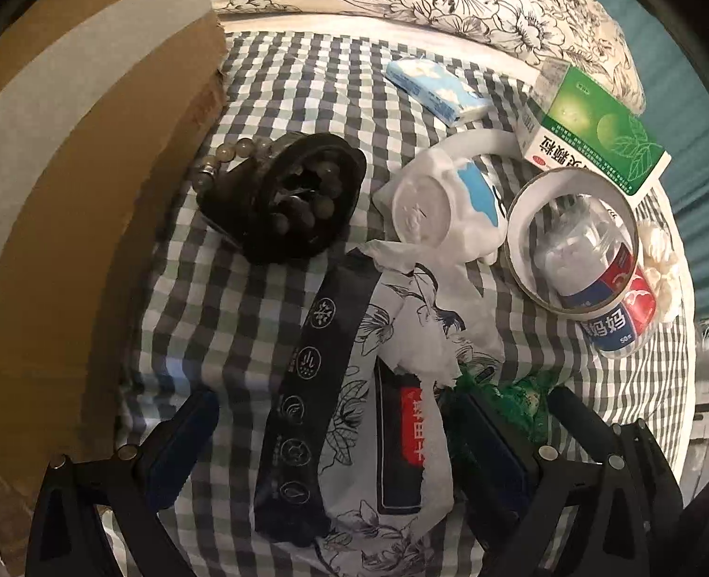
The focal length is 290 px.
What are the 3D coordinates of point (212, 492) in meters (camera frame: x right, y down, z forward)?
(-0.066, 0.095, 0.099)

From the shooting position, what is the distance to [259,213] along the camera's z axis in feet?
0.339

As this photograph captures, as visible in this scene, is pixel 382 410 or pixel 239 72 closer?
pixel 382 410

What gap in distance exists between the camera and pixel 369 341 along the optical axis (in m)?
0.084

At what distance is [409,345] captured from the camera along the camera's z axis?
0.279 feet

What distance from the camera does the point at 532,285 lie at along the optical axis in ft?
0.507

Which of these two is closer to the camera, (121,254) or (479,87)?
(121,254)

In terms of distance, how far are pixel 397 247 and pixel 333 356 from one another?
0.147 ft

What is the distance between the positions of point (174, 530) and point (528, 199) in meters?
0.268

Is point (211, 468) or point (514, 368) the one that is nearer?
point (211, 468)

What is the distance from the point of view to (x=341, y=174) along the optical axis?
0.414 ft

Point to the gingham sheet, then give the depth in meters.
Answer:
(272, 71), 0.175 meters

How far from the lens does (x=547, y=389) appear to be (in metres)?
0.131

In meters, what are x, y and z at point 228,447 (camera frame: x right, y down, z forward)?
(-0.057, 0.072, 0.109)

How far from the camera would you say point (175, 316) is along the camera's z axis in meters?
0.118

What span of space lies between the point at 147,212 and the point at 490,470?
0.549 feet

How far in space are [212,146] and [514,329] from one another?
0.209 m

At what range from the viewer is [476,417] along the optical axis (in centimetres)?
8.7

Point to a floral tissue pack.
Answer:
(372,410)
